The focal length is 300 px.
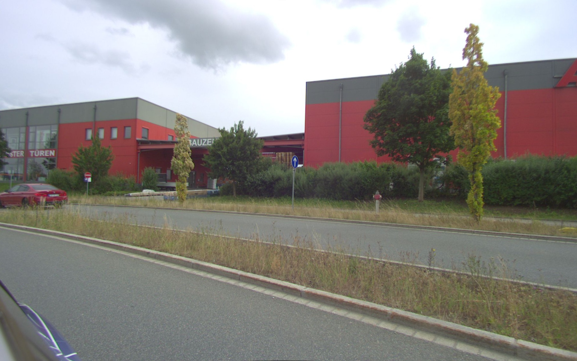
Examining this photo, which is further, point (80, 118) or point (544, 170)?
point (80, 118)

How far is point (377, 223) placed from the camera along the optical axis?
10286 millimetres

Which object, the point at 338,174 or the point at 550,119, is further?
the point at 550,119

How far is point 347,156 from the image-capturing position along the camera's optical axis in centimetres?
2922

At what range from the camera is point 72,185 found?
113ft

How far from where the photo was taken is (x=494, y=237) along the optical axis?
7901 millimetres

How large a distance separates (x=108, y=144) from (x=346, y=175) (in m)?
33.1

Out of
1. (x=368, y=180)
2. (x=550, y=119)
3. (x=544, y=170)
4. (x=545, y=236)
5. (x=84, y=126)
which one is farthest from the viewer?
(x=84, y=126)

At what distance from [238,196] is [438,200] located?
1583 centimetres

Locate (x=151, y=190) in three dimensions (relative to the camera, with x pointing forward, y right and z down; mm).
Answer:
(34836, -15354, 1295)

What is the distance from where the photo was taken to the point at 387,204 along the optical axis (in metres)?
18.4

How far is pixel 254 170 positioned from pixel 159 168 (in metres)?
21.5

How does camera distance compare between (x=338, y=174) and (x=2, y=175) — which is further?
(x=2, y=175)

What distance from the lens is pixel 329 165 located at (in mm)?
24054

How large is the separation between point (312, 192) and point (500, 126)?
1367 centimetres

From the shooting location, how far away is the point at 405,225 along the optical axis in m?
9.75

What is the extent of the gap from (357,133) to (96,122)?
1329 inches

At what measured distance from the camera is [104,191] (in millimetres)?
33475

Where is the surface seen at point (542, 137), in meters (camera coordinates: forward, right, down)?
(24.32, 20.99, -3.26)

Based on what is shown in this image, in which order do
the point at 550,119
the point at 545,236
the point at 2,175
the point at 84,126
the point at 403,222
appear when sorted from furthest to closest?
the point at 2,175 → the point at 84,126 → the point at 550,119 → the point at 403,222 → the point at 545,236

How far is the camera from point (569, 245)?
6.91 meters

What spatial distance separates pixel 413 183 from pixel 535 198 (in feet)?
22.9

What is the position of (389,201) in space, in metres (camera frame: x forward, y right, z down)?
(19.33, 6.80, 1.39)
